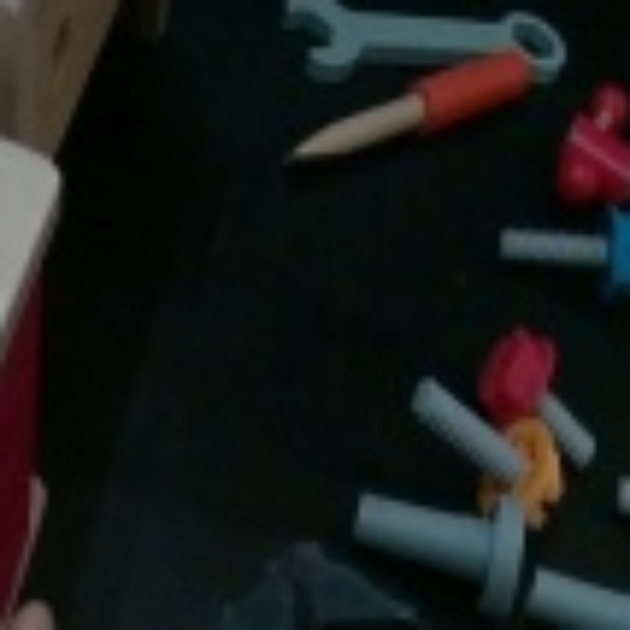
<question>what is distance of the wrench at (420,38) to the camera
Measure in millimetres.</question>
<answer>417 mm</answer>
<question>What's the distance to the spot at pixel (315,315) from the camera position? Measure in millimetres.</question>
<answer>324 mm</answer>
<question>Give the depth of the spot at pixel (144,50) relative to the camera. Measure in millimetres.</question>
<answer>372 mm</answer>
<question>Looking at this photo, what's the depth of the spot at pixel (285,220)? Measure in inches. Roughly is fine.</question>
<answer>14 in</answer>
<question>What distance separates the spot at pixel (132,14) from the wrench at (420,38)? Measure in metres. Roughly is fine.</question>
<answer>0.13 m</answer>
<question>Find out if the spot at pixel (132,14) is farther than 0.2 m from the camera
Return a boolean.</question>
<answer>True</answer>
